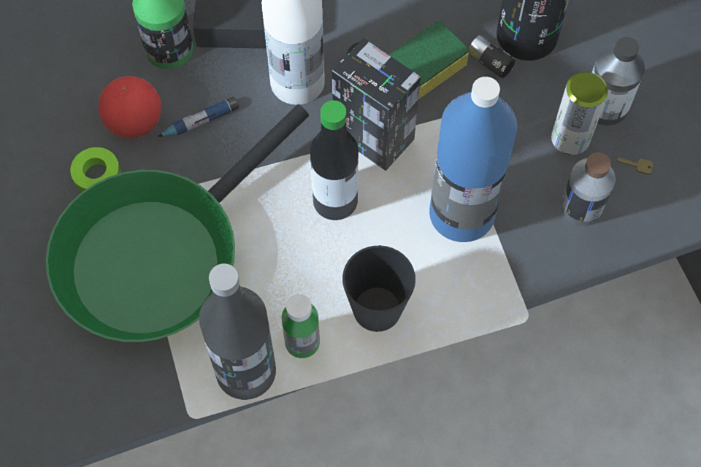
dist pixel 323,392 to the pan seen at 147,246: 0.67 m
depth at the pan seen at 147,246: 1.59 m
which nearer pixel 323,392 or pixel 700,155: Pixel 700,155
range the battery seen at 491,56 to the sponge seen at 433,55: 0.08 m
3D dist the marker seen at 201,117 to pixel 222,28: 0.13 m
